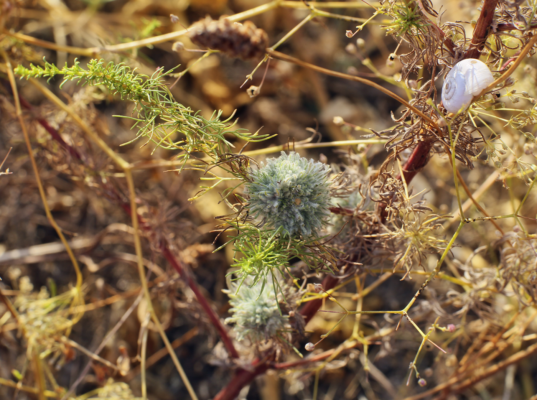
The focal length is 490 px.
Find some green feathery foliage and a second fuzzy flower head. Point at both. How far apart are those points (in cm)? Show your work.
Green feathery foliage: pixel (154, 108), depth ≈ 12.7 cm
Second fuzzy flower head: pixel (291, 194), depth ≈ 12.4 cm
Offset in the image plane ≈ 4.2 cm
Depth offset = 12.7 − 12.4 = 0.3 cm
Total distance = √(offset in the image plane² + depth offset²) = √(4.2² + 0.3²) = 4.2 cm
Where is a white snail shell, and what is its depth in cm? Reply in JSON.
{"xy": [465, 84], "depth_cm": 11.7}
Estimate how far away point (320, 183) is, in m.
0.125
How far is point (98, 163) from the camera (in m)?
0.179
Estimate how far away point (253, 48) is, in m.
0.109
